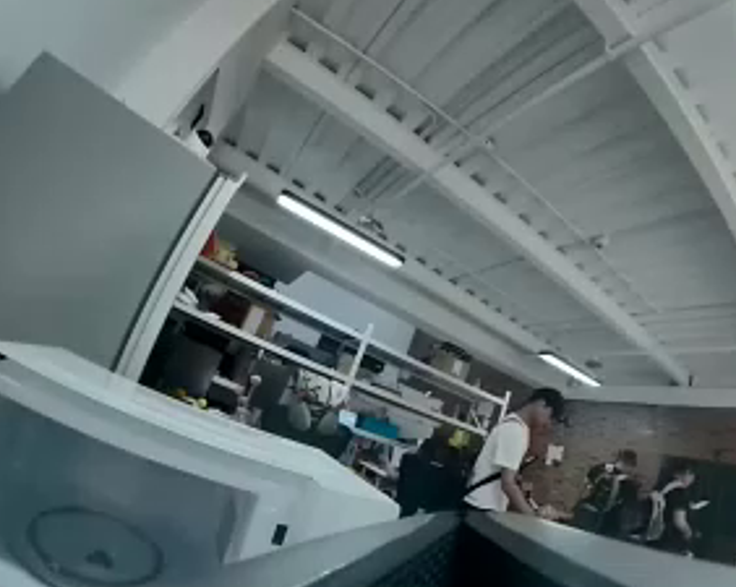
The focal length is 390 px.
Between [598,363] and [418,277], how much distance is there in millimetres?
2277

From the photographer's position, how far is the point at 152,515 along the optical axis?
1.699 feet

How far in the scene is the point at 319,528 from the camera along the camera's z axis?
1.150 feet

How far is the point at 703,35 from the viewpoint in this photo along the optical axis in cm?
112.5

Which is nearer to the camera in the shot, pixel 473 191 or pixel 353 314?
pixel 473 191

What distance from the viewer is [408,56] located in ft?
6.708

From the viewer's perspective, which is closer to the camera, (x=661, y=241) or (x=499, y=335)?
(x=661, y=241)

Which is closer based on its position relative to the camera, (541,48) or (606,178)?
(541,48)

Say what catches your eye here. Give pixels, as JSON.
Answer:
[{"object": "open microwave", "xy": [87, 486]}]

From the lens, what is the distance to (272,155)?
3.538 metres

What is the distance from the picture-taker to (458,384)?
3918 mm

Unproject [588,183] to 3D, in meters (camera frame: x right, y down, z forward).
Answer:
(1.380, -0.743, 2.242)

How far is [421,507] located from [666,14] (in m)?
3.115

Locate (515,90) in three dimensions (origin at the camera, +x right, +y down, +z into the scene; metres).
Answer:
(0.739, -1.118, 1.913)

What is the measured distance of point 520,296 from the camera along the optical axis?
3909 millimetres

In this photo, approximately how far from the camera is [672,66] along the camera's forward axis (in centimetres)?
132.3

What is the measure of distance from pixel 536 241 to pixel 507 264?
0.657 m

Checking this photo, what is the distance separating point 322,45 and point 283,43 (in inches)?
9.73
